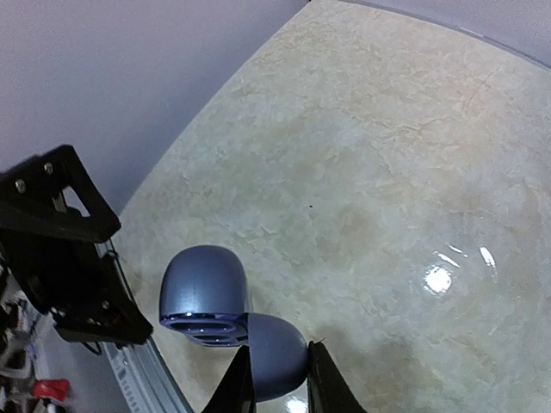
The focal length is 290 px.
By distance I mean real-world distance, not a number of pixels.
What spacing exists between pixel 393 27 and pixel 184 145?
0.444 meters

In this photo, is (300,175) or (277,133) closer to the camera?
(300,175)

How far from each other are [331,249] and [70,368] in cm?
66.9

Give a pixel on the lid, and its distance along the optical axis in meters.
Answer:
(202, 280), 0.078 meters

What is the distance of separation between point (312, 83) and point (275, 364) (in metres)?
0.455

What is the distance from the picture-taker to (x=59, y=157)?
0.141 metres

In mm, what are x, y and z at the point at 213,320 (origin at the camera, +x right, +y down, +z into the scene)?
(-17, 31, 74)

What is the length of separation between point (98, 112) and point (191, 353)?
457 mm

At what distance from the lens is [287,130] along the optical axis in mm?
437

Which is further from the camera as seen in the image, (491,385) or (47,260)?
(491,385)

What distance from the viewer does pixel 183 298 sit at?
0.244 ft

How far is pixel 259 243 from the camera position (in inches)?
15.28

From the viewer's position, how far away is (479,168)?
285 mm

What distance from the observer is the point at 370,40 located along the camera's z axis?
1.407 feet

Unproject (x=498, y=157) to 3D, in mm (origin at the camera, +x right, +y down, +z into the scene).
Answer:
(261, -56, 276)

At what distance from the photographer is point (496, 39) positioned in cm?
32.3

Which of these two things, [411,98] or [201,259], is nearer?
[201,259]

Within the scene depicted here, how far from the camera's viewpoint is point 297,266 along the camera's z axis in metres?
0.352
